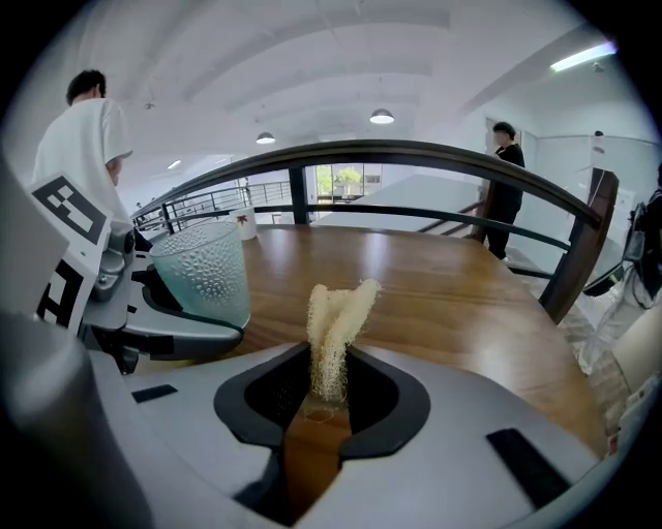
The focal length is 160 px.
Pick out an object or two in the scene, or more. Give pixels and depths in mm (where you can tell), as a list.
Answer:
- scrubber [335,320]
- dark railing [414,155]: 399 mm

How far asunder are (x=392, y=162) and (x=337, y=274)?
441 millimetres

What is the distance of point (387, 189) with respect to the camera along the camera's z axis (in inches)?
65.78

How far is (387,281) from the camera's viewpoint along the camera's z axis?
24.7 centimetres

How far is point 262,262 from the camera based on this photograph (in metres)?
0.325

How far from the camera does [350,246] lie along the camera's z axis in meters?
0.378

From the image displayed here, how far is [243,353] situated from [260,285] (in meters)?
0.128

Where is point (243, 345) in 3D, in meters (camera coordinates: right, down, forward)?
(-0.093, 0.090, 0.150)

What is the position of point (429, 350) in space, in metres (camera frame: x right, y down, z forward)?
(0.108, 0.091, 0.136)

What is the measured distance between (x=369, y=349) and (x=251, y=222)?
0.481 metres

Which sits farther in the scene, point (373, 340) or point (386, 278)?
point (386, 278)

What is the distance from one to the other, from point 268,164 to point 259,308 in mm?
590

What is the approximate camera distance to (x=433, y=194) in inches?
61.39

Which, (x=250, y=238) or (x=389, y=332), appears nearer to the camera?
(x=389, y=332)

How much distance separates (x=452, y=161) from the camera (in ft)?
1.206

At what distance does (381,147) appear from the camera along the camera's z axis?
41.3cm

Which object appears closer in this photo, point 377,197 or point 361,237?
point 361,237

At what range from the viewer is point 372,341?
0.156m
